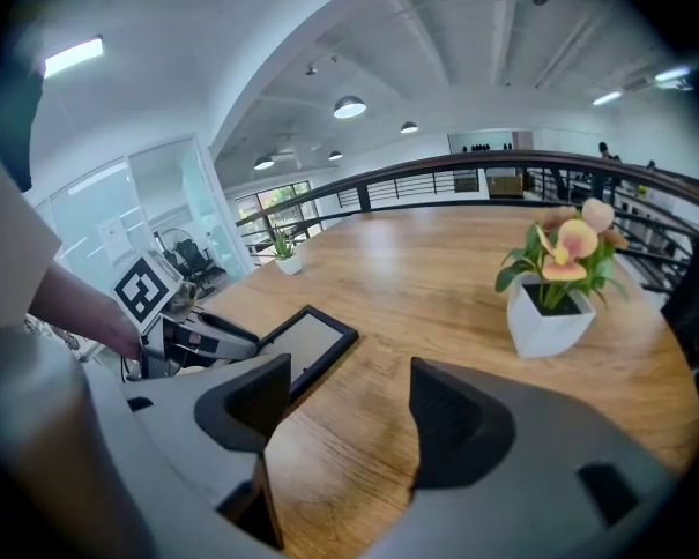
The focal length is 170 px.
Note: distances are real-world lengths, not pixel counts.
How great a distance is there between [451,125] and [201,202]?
6.13m

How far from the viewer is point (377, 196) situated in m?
5.77

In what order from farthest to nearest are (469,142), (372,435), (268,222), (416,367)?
1. (469,142)
2. (268,222)
3. (372,435)
4. (416,367)

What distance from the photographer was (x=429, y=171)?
2.412ft

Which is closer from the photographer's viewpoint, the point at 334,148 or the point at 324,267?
the point at 324,267

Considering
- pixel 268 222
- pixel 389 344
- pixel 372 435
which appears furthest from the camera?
pixel 268 222

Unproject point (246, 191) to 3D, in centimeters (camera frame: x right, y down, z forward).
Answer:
(-273.8, -234.3, 393.7)

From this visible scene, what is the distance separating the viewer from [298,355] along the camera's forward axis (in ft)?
0.68

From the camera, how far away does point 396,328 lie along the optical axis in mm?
218

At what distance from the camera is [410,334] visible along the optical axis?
0.20 meters

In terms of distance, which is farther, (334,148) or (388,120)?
(334,148)

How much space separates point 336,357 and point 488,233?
1.523 ft

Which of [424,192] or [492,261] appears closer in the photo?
[492,261]

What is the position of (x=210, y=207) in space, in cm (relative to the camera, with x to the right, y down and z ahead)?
(-195.3, -100.7, 196.0)

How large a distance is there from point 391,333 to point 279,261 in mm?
340

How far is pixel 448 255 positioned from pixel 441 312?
0.17 meters

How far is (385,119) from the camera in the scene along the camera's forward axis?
3820mm

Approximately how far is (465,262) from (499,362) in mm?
211

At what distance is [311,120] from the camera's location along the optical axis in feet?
11.17

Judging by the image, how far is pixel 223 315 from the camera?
1.156 feet

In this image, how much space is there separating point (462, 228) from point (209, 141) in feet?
9.59

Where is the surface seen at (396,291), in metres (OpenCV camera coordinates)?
(0.078, 0.020, 0.281)

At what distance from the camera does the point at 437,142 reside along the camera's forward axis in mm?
3970
